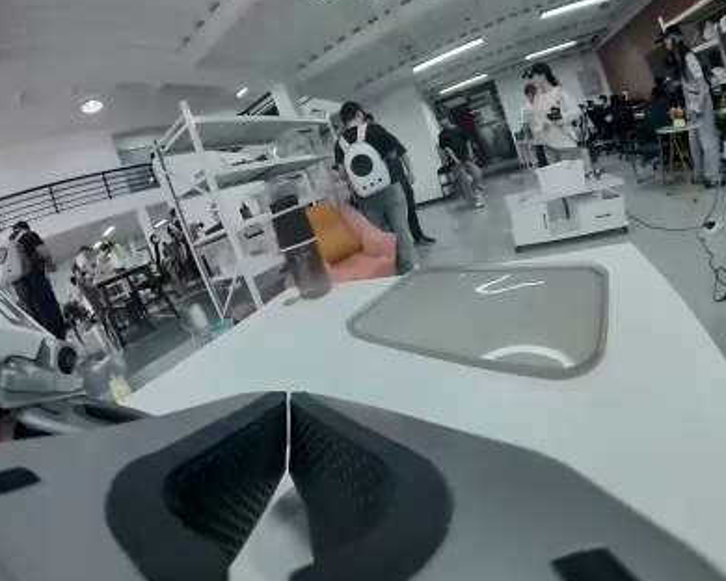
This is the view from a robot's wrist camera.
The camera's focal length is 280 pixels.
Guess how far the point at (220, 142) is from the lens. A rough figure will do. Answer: 2.2 m
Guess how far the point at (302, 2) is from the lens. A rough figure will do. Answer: 1.9 m
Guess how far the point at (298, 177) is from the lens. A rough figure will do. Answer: 2.6 m
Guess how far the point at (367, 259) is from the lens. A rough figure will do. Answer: 2.1 m
